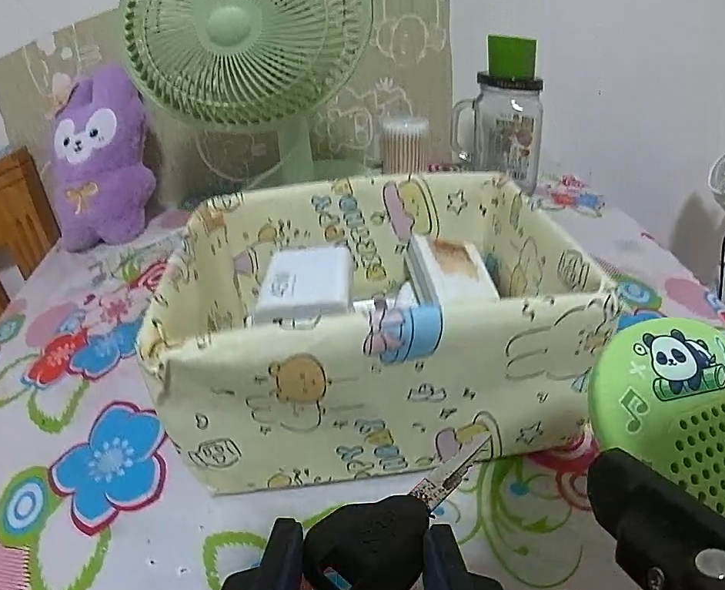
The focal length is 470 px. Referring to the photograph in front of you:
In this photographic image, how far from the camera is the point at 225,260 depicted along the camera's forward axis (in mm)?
294

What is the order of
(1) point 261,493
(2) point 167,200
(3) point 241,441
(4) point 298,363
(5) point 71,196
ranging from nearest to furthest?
(4) point 298,363 < (3) point 241,441 < (1) point 261,493 < (5) point 71,196 < (2) point 167,200

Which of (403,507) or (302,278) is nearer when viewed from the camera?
(403,507)

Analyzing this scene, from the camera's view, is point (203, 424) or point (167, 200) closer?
point (203, 424)

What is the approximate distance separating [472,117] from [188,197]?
373 millimetres

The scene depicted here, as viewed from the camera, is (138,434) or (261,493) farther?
(138,434)

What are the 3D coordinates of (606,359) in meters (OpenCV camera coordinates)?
(0.064, 0.014, 0.111)

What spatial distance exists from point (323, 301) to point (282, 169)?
1.068ft

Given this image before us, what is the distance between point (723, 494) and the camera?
3.33 inches

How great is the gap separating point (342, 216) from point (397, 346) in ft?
0.493

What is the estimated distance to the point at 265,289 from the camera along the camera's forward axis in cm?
23.5

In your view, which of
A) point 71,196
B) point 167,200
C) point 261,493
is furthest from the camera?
point 167,200

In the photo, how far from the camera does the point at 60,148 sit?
46.8cm

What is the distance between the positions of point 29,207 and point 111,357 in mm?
368

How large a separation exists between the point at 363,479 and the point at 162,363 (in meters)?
0.118

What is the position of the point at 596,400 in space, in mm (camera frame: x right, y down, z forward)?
(58, 23, 104)

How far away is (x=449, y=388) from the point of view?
0.183 metres

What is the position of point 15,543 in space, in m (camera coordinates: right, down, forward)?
(-0.204, 0.127, 0.190)

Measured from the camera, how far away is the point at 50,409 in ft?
0.923

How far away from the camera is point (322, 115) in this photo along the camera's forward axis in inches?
23.14

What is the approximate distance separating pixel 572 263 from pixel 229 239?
20.4cm

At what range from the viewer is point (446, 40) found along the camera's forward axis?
549mm

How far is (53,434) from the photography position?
0.261 metres
